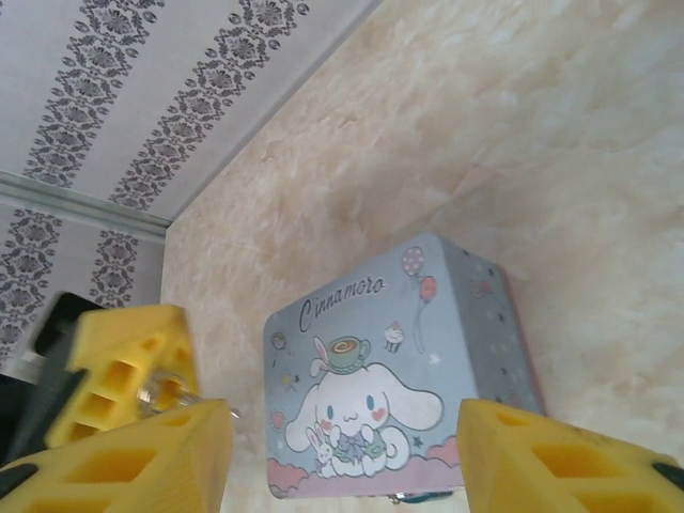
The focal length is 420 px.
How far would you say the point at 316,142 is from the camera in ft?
1.58

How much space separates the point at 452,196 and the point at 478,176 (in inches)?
0.93

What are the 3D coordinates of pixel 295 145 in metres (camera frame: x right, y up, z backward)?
(-0.057, 0.141, -0.515)

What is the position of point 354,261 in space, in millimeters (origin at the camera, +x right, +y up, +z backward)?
(11, 0, -387)

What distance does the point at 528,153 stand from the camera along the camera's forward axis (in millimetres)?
280

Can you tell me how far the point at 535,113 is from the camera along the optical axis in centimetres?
28.2

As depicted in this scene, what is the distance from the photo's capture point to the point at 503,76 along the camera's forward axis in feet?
1.01

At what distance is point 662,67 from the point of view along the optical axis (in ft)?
0.76

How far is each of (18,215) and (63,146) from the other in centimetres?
16.0

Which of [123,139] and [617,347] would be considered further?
[123,139]

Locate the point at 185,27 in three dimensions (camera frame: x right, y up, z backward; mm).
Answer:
(-188, 280, -499)

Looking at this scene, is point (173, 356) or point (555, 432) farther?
point (173, 356)

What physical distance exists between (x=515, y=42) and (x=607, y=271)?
0.612 ft

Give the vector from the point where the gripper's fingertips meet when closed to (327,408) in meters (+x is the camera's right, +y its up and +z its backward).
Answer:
(-0.010, -0.056, -0.167)

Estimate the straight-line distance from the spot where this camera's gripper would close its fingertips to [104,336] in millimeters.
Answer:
105

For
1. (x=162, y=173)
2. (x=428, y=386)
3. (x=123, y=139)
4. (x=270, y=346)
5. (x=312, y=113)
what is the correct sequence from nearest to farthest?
(x=428, y=386), (x=270, y=346), (x=312, y=113), (x=123, y=139), (x=162, y=173)

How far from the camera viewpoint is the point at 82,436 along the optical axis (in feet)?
0.47

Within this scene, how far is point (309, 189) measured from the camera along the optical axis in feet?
1.54

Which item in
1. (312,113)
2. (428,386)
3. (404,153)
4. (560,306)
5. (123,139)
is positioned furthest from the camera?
(123,139)

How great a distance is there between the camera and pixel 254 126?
24.61 inches

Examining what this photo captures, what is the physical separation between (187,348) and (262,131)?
0.49 metres

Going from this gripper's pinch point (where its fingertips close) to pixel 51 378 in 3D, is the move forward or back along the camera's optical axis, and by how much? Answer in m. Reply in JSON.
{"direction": "forward", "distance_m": 0.055}

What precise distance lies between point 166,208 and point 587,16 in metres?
0.76

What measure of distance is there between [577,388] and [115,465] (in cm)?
23.0

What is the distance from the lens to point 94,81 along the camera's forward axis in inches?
21.88

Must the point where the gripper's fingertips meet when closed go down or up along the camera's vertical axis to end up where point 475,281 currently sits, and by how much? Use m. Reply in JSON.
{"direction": "up", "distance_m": 0.024}

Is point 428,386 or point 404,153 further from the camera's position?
point 404,153
